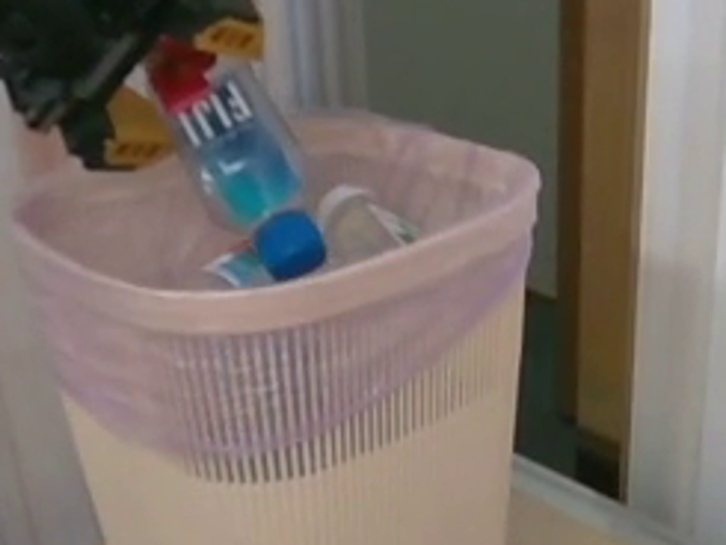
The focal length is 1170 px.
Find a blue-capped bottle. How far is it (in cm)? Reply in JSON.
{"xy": [238, 146], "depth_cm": 57.0}
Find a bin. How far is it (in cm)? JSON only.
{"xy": [297, 442], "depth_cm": 54.9}
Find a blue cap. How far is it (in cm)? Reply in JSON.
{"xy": [291, 250], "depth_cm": 56.5}
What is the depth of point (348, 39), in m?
0.93
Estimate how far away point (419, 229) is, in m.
0.70
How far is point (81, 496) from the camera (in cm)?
94.7
